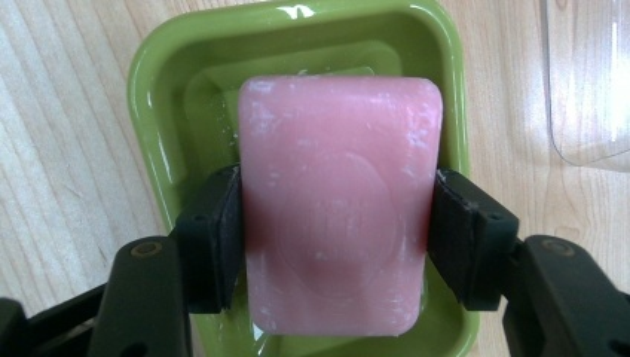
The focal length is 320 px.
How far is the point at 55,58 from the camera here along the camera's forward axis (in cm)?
10.5

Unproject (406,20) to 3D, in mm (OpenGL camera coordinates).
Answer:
(26, 45, -91)

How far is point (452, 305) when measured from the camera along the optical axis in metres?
0.114

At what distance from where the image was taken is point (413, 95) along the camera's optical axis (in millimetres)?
70

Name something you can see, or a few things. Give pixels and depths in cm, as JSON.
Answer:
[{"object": "green soap dish", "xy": [162, 95], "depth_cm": 8.3}, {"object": "lid", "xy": [590, 82], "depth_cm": 14.3}]

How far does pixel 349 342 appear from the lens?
0.408 feet

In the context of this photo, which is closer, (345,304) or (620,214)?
(345,304)

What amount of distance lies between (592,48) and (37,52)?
0.215 m

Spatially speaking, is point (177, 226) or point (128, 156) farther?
point (128, 156)

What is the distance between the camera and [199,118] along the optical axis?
96 millimetres

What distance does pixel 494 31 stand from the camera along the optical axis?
5.15 inches

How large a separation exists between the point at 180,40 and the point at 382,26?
57mm

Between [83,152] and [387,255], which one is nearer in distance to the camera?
[387,255]

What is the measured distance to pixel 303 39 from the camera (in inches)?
3.69

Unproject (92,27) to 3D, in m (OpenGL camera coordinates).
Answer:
(-0.073, 0.049, -0.105)

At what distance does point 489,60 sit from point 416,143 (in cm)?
8.9

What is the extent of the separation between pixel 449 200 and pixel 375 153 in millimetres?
21

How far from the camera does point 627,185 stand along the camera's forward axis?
159 millimetres
